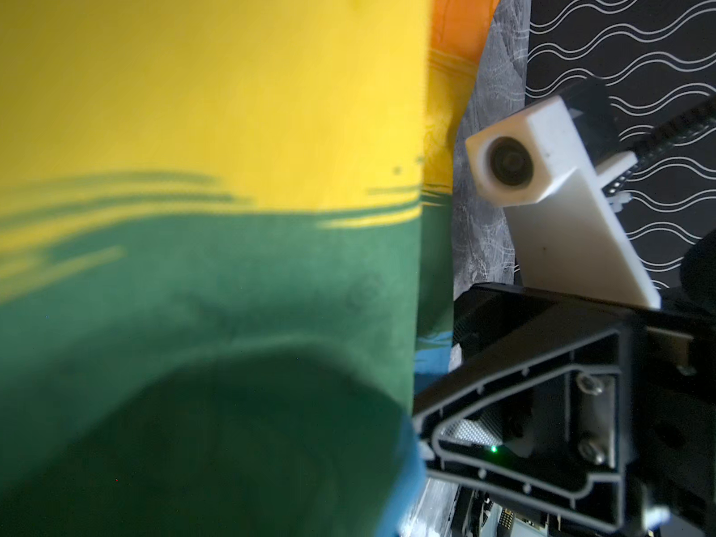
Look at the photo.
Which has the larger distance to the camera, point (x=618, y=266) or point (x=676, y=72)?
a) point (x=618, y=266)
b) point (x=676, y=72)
b)

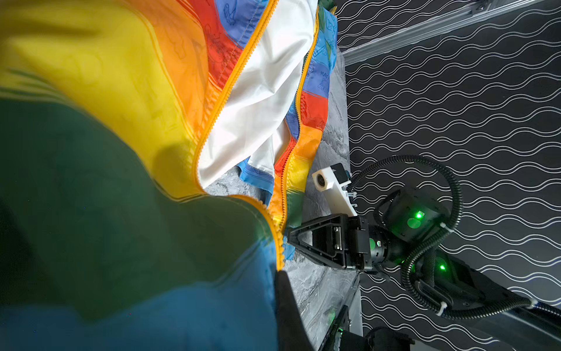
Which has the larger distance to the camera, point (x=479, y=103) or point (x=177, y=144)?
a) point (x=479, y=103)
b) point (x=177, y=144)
a)

